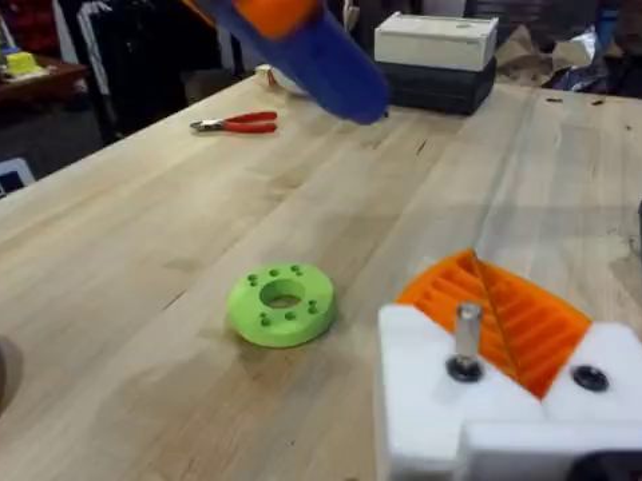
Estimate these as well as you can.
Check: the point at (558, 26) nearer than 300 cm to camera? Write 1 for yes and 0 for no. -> 1
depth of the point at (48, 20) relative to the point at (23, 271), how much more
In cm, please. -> ~298 cm
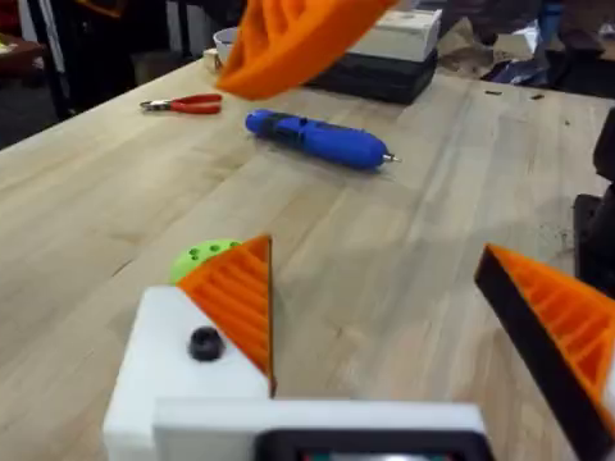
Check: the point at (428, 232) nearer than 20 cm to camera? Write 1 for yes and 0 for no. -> 0
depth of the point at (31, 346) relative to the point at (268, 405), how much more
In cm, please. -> ~25 cm
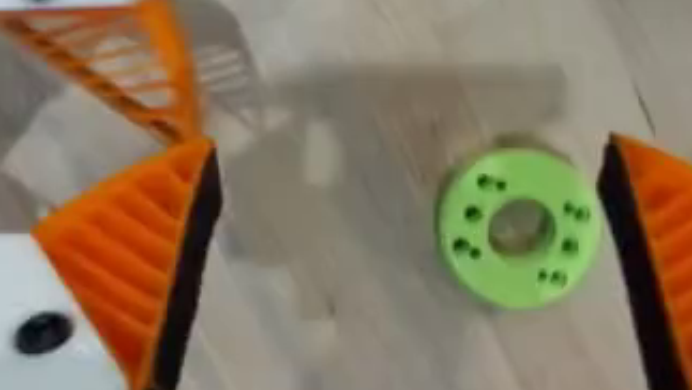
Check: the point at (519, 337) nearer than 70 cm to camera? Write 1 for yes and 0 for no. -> 1
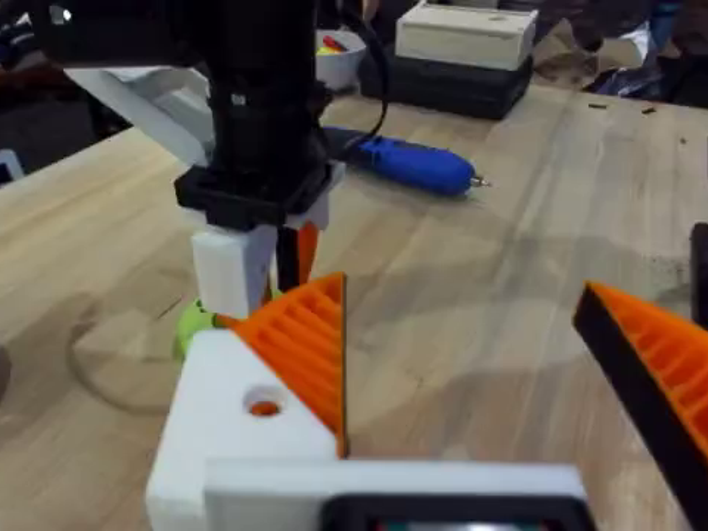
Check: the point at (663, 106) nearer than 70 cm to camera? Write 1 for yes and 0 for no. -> 0
